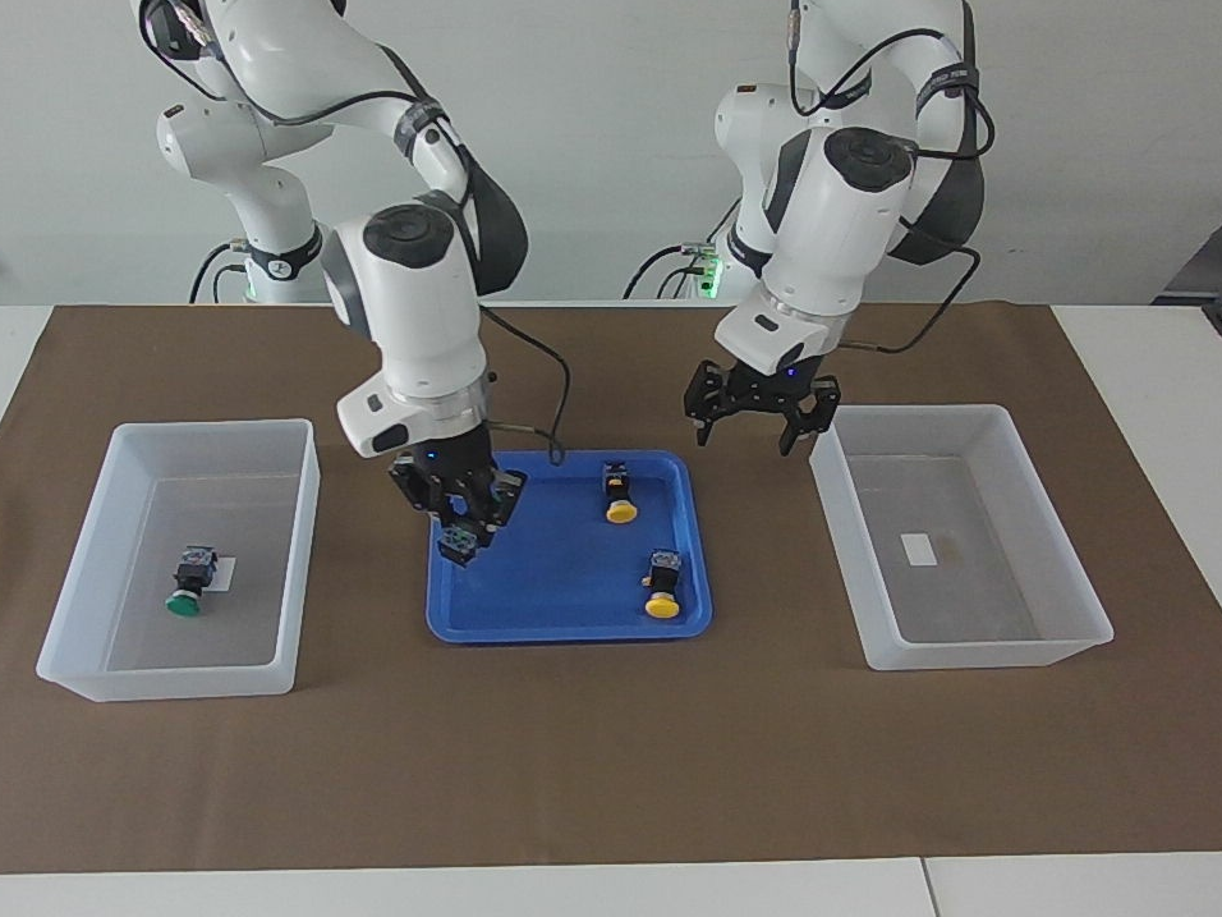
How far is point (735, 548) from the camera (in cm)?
99.7
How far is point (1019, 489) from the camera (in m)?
0.99
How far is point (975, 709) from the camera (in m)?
0.88
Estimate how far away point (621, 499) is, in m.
1.01
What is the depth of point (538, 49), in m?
1.55
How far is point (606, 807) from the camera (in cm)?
81.2
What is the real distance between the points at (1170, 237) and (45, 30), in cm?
262.1
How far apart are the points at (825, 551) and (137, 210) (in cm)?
166.9
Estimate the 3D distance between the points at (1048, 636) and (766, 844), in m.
0.44
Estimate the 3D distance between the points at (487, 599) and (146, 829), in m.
0.42
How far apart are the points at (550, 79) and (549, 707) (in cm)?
127.7
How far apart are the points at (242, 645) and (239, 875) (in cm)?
24.0
